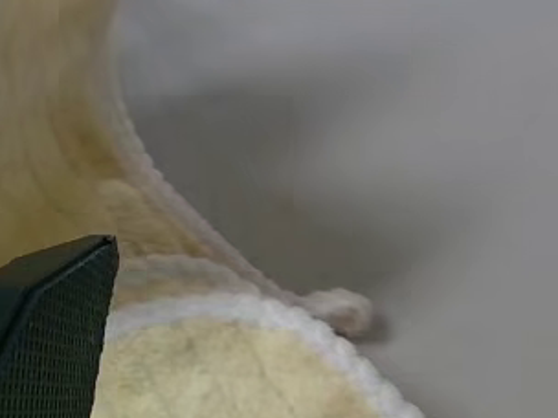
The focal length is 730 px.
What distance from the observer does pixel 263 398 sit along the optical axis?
18.4 cm

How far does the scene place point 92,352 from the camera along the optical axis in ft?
0.304

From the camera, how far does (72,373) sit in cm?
8.5

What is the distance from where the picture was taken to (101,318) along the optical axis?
3.85 inches
